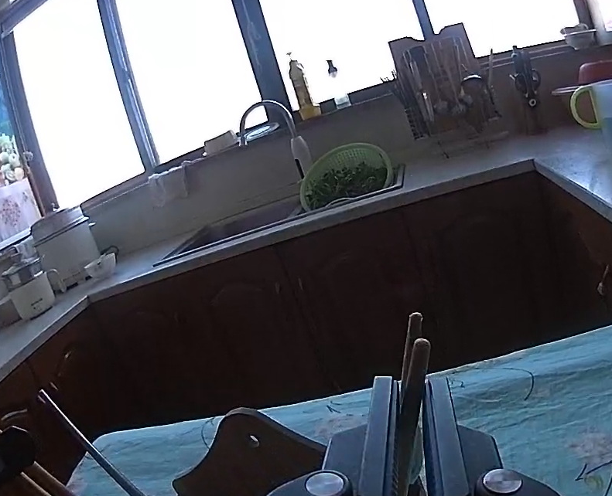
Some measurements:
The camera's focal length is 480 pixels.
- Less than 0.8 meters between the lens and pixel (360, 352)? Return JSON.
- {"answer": false}
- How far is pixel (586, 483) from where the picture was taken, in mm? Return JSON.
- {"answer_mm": 255}
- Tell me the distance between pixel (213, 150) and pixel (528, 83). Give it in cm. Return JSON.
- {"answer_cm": 119.5}
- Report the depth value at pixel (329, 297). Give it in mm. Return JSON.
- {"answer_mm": 1263}
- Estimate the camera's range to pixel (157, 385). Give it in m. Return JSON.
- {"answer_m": 1.476}
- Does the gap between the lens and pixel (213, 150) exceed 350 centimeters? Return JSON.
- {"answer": false}
